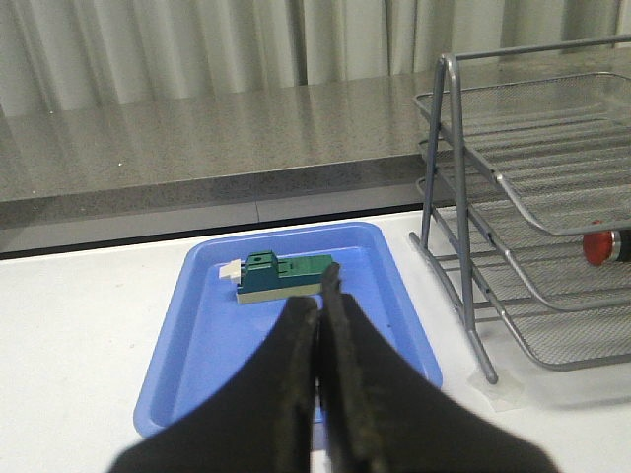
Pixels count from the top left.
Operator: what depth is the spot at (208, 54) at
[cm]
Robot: Around 127.7 centimeters.
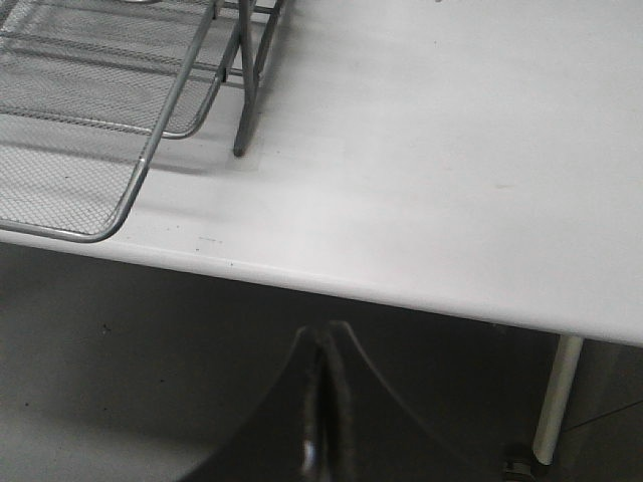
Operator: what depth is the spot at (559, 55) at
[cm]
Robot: Around 54.6 centimeters.
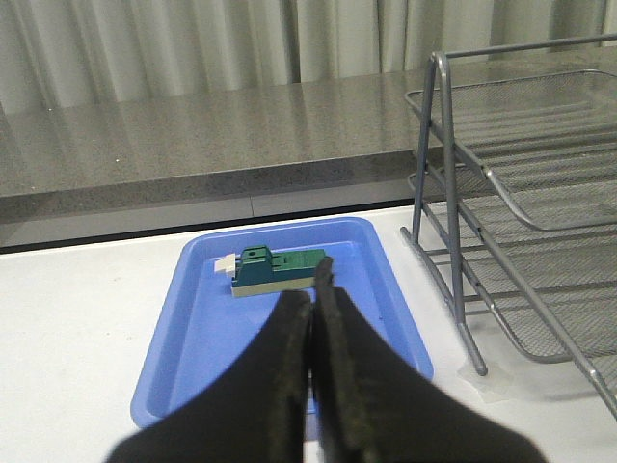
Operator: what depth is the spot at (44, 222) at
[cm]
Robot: Around 73.2 centimeters.
